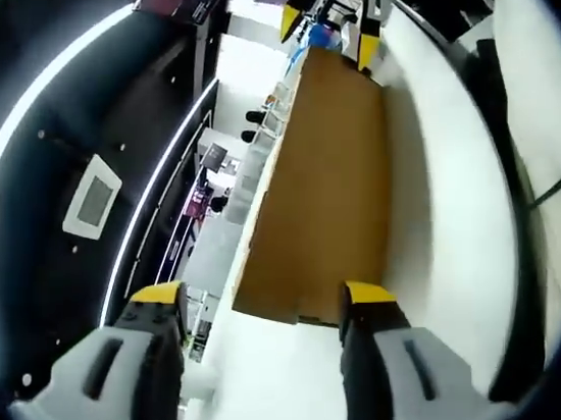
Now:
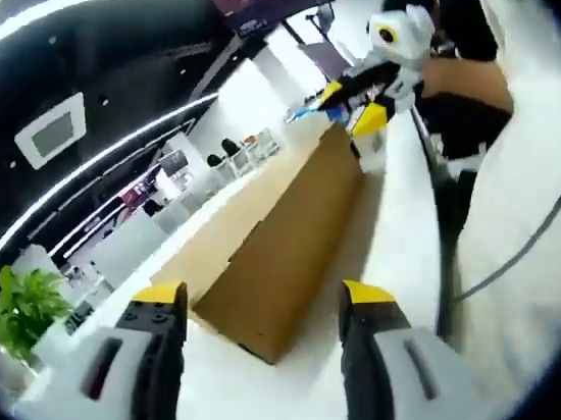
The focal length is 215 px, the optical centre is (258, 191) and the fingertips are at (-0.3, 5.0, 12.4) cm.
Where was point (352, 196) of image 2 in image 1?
[382, 115]
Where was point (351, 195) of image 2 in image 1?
[381, 114]
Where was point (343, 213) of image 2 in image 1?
[382, 135]
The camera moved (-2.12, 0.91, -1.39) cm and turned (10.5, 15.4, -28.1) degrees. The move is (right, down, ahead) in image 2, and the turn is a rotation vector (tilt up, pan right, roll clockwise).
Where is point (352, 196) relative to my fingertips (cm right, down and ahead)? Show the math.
Match in image 1: (382, 115)
Lens distortion: too large to triangulate
Depth ≈ 27.7 cm
Right of the camera ≈ 12.9 cm
Down from the camera ≈ 0.7 cm
Offset = (right, down, depth) - fingertips = (12.9, 0.7, 27.7) - (-0.3, 5.0, 12.4) = (13.2, -4.3, 15.3) cm
Between the fingers? no
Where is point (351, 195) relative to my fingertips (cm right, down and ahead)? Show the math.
Match in image 1: (381, 114)
Lens distortion: too large to triangulate
Depth ≈ 27.6 cm
Right of the camera ≈ 12.7 cm
Down from the camera ≈ 0.5 cm
Offset = (right, down, depth) - fingertips = (12.7, 0.5, 27.6) - (-0.3, 5.0, 12.4) = (13.0, -4.5, 15.2) cm
Between the fingers? no
